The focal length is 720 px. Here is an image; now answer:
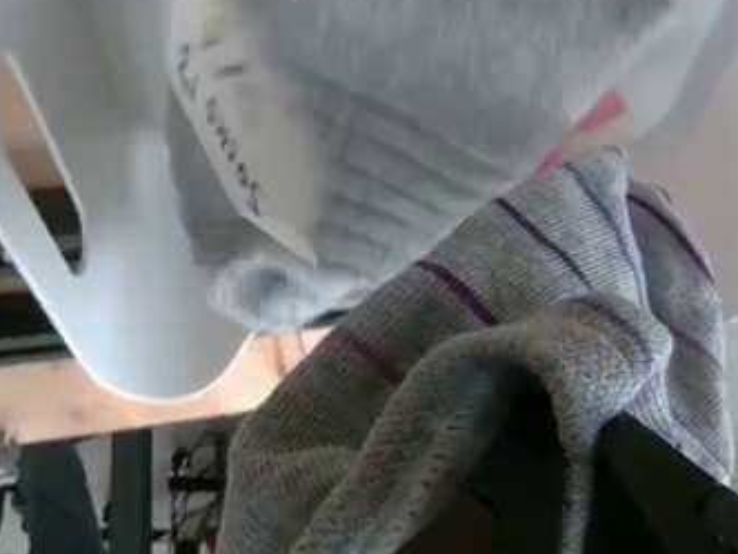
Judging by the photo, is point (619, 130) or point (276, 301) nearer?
point (276, 301)

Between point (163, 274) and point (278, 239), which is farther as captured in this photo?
point (163, 274)

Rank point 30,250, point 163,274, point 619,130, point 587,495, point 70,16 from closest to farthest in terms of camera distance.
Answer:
point 587,495
point 30,250
point 70,16
point 163,274
point 619,130

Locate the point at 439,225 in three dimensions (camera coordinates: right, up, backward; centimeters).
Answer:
(1.7, 1.2, -16.5)

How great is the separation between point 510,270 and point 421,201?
2.09 inches

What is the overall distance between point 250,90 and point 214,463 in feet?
6.588

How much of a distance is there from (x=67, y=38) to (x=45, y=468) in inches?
71.26

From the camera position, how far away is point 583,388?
8.5 cm

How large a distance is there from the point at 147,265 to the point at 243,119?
6.1 centimetres

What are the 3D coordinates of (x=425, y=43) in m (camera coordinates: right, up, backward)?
(0.012, 0.049, -0.152)

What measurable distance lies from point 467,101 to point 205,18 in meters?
0.056

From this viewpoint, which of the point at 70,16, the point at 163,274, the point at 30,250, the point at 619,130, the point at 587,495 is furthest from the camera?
the point at 619,130

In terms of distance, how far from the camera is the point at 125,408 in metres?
0.387

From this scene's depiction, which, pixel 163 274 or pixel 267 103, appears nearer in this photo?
pixel 267 103

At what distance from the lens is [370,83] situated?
0.156m

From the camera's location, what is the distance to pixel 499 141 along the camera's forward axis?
16.3cm

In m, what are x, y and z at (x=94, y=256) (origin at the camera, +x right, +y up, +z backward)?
(-0.063, 0.004, -0.183)

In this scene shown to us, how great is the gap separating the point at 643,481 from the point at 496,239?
2.13 inches

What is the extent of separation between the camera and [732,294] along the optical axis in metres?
0.219

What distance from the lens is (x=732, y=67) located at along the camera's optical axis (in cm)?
21.6

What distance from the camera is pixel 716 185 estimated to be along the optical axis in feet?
0.743

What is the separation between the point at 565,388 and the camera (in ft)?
0.279

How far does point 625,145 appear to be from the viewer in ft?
0.854
